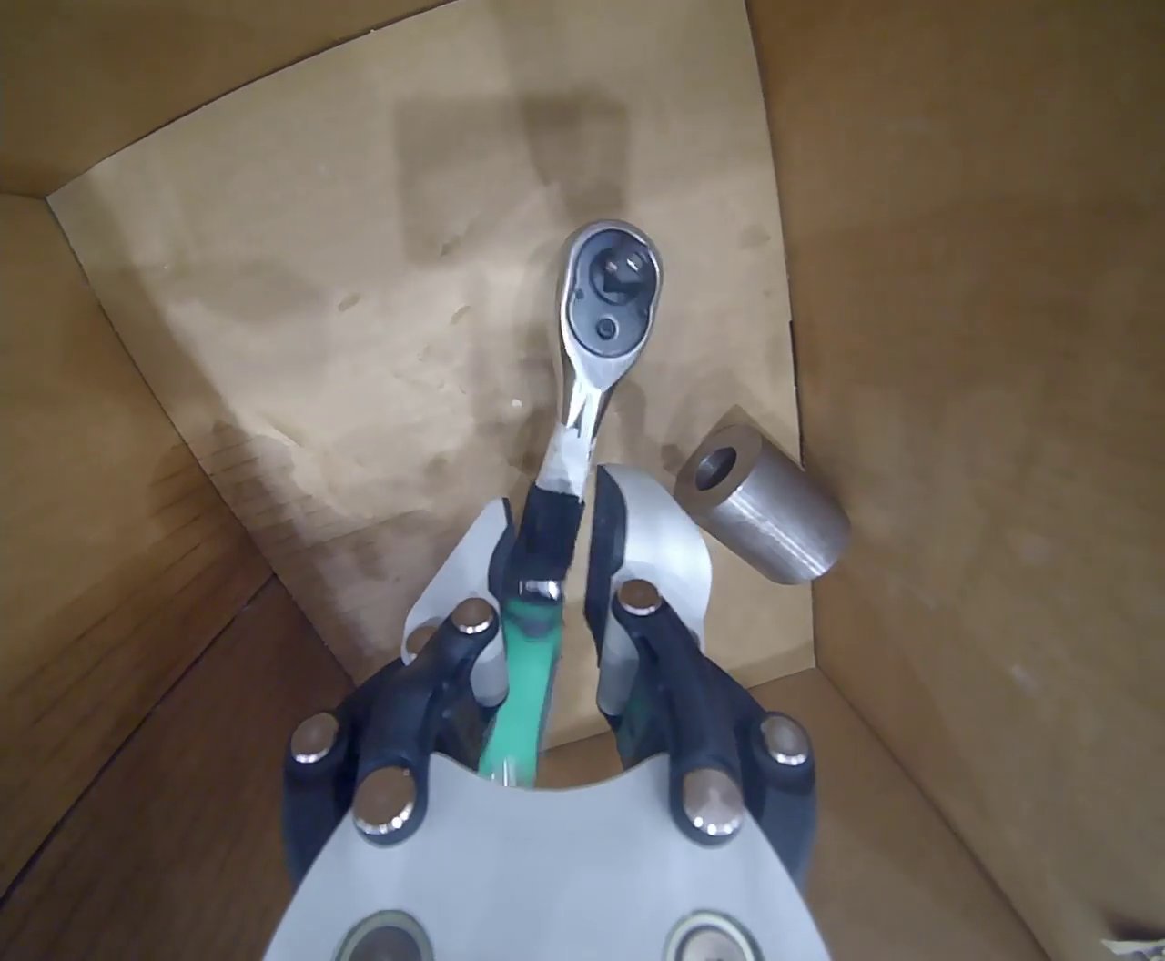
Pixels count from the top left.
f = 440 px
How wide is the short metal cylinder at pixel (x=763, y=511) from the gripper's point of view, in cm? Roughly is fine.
About 4 cm.
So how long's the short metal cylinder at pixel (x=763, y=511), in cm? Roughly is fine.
About 6 cm.
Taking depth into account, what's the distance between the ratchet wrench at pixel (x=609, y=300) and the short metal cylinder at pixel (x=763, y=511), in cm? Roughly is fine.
About 9 cm.
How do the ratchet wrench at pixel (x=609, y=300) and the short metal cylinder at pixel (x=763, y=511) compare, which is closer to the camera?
The ratchet wrench.
